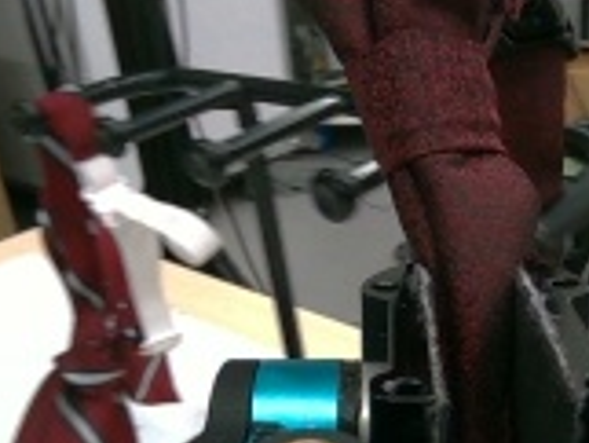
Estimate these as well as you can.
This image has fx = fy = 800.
What distance is the spot at pixel 85,42 from the camera at? Reply in plain English. The depth is 148.1 centimetres.
Say how much deeper the spot at pixel 166,60 sits than the spot at pixel 290,316. Reply in plain English. Looks like 109.5 centimetres.
Which is at a greater distance from the camera, the spot at pixel 524,210 or the spot at pixel 5,287? Reply in plain English. The spot at pixel 5,287, it's more distant.
Depth reading at the spot at pixel 144,49? Reply in plain English. 137.6 centimetres or so.
What's the length of the vector from the spot at pixel 5,287 to the spot at pixel 290,316? Reply in plain English. I get 37.3 centimetres.
